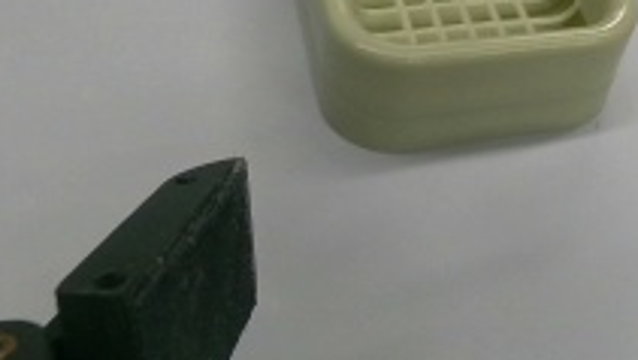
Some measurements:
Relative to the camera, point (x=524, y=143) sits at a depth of seven inches.
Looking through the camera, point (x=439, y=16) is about seven inches away.
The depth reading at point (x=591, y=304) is six inches.
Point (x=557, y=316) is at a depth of six inches.
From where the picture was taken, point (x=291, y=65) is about eight inches away.
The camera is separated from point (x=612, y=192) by seven inches.
